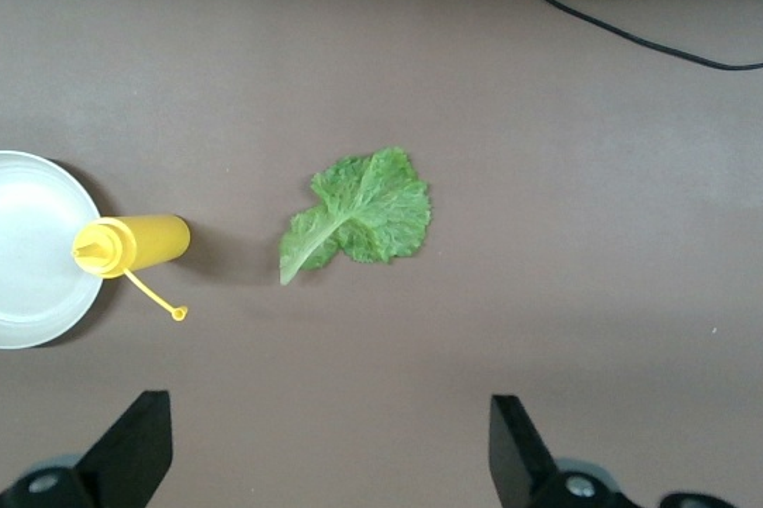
From the camera's view, the hand is located, with respect to the lettuce leaf, on the left.
best vertical move in the frame to get away from the lettuce leaf: down
To reach the yellow squeeze bottle, the lettuce leaf would have to move horizontally in the image, toward the left.
